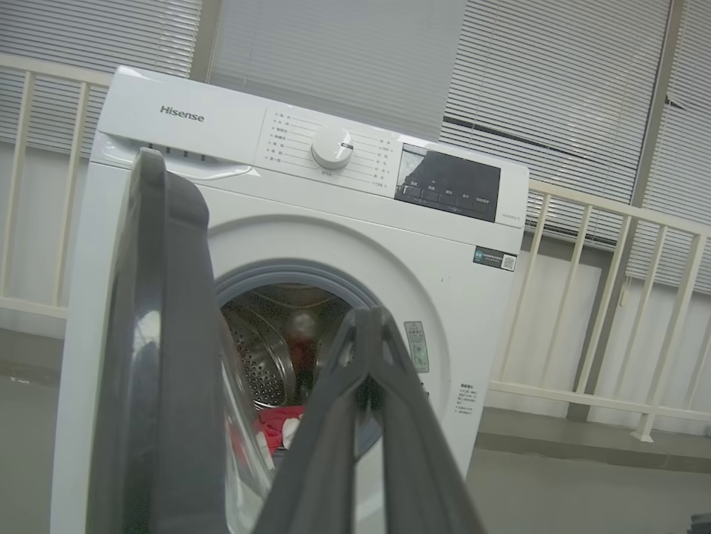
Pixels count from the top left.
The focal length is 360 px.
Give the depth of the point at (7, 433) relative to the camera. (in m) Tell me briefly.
Close to 0.9 m.
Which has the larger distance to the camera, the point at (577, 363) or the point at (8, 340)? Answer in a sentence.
The point at (577, 363) is more distant.
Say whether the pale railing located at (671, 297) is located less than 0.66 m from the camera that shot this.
No
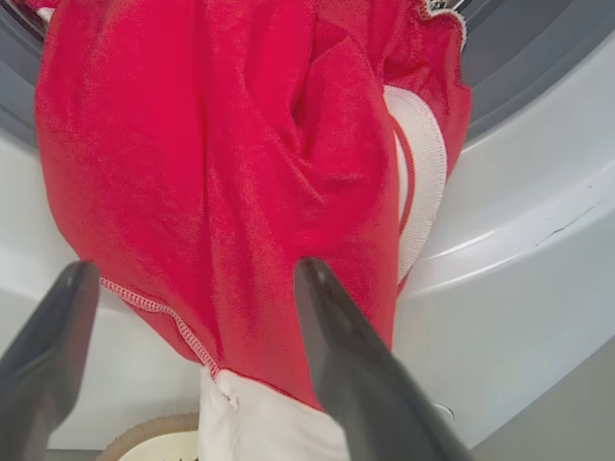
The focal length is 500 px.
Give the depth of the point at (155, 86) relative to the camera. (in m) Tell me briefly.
Close to 0.2 m.
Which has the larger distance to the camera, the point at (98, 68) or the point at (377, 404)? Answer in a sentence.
The point at (98, 68) is more distant.
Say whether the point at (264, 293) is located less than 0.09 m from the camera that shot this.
No
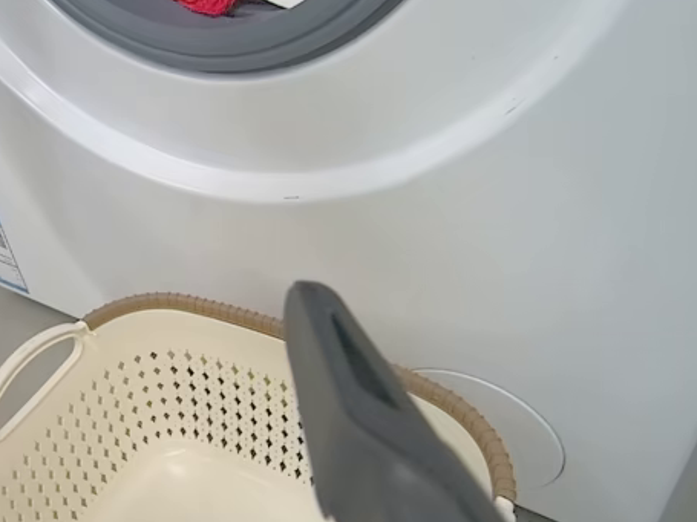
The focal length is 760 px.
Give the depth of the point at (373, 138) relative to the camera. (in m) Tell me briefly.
Close to 0.4 m.
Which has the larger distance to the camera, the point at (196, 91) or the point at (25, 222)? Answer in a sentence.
The point at (25, 222) is more distant.
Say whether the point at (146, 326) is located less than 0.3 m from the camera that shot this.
No
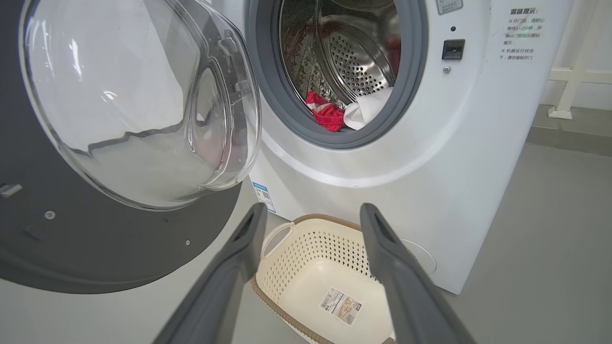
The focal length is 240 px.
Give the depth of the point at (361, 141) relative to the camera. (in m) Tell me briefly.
Close to 0.4 m.
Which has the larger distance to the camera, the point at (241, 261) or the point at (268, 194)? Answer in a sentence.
The point at (268, 194) is more distant.
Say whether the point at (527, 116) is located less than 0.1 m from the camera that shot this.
No
